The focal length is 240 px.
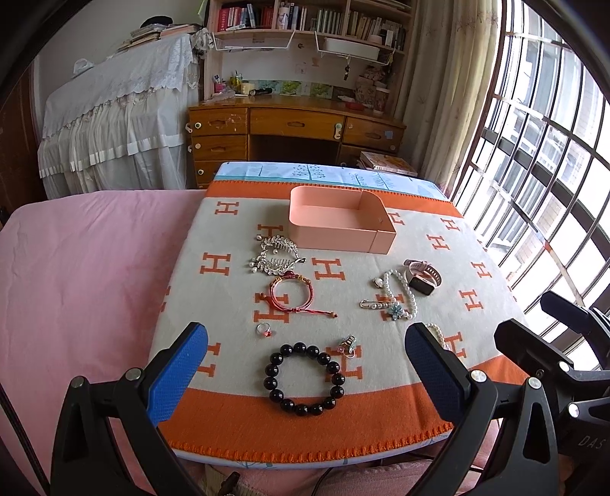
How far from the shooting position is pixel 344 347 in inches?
10.61

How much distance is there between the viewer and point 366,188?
1.825 ft

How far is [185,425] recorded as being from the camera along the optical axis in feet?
0.605

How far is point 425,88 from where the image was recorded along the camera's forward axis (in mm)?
858

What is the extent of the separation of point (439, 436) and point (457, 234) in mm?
450

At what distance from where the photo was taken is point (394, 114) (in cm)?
117.8

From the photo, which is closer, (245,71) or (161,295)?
(161,295)

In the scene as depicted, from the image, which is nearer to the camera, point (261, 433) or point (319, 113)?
point (261, 433)

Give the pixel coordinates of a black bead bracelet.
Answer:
(305, 378)

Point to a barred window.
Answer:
(553, 153)

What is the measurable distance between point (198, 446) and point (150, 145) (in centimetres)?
138.0

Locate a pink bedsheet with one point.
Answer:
(76, 267)

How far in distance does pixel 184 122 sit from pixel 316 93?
36.00 inches

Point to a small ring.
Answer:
(264, 329)

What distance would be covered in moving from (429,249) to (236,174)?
0.481 meters

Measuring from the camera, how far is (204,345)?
105mm

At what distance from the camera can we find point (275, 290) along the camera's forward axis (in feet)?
1.072

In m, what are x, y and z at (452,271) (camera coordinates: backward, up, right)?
(-0.389, -0.025, 0.288)

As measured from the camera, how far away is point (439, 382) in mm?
72

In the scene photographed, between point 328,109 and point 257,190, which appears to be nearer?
point 257,190

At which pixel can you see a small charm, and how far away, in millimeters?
[348, 343], 272 millimeters

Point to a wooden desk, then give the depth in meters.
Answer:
[297,126], 1.084 meters

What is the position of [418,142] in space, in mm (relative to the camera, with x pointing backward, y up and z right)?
(-1004, 603, 592)
